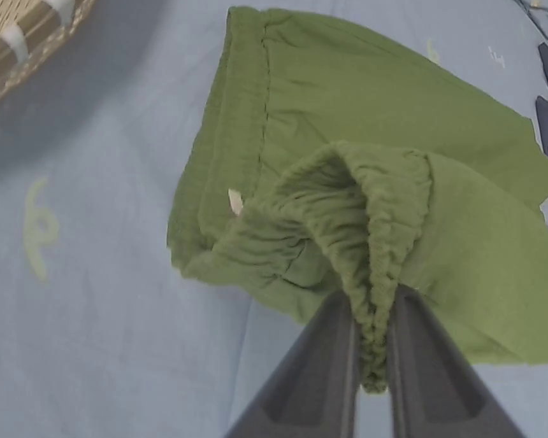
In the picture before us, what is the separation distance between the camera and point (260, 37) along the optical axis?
21.9cm

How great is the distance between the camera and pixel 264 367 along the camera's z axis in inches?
8.86

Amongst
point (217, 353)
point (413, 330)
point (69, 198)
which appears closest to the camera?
point (413, 330)

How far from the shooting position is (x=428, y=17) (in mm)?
346

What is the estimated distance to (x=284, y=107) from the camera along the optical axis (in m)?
0.211

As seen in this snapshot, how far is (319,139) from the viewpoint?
217 mm

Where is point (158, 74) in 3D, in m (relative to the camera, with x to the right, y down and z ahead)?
(-0.081, -0.091, 0.210)

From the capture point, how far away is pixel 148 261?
204 mm

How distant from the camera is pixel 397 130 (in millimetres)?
243

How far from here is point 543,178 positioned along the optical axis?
1.224 feet

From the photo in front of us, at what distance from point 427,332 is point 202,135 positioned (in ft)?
0.588

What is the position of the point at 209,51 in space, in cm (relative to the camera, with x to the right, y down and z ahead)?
(-5.2, -11.8, 22.4)

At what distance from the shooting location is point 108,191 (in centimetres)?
19.6

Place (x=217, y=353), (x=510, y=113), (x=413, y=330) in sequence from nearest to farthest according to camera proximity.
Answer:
1. (x=413, y=330)
2. (x=217, y=353)
3. (x=510, y=113)

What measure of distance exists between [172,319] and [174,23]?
19.6 cm

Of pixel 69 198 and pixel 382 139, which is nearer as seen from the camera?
pixel 69 198

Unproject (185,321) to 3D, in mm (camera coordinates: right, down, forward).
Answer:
(-54, 63, 209)

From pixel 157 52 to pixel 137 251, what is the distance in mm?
129

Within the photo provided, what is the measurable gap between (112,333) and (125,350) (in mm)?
12

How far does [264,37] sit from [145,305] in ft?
0.640

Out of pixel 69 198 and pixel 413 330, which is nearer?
pixel 413 330

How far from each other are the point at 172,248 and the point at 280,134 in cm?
9.6

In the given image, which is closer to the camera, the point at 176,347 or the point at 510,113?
the point at 176,347
